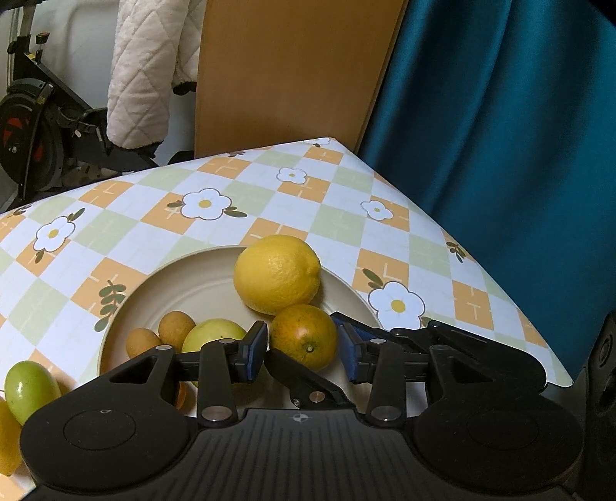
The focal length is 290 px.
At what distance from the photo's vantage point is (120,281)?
0.677 feet

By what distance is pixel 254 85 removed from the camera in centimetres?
40.7

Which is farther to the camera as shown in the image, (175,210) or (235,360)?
(175,210)

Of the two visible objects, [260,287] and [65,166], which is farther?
[65,166]

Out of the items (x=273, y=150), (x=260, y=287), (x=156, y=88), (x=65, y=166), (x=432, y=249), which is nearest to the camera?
(x=260, y=287)

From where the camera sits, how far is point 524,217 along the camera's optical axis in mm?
306

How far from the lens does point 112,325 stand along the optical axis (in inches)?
6.09

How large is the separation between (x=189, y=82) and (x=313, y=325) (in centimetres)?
64.5

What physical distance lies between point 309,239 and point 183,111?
2.949 feet

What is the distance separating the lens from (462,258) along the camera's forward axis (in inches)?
12.43

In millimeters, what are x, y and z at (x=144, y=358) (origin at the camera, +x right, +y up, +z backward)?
(-54, -33, -84)

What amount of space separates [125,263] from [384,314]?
0.757 feet

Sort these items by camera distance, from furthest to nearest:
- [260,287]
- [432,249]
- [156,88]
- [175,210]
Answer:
[156,88], [432,249], [175,210], [260,287]

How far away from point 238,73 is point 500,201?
0.449 meters

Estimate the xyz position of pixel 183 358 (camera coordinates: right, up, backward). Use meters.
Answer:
(-0.044, -0.036, -0.095)

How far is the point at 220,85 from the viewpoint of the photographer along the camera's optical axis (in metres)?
0.402

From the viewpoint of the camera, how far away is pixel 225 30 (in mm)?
328

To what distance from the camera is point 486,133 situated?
327mm

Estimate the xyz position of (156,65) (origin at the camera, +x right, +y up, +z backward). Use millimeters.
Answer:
(-304, 405, -437)

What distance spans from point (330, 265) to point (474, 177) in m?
0.291

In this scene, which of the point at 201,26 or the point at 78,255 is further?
the point at 201,26

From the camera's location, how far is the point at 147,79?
45.0 centimetres

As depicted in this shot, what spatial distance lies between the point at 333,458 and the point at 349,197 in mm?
327
